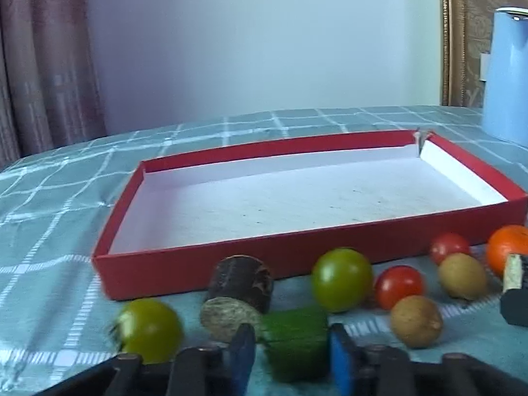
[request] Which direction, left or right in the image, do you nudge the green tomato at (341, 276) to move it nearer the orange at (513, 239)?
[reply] right
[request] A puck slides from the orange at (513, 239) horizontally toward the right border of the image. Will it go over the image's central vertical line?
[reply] no
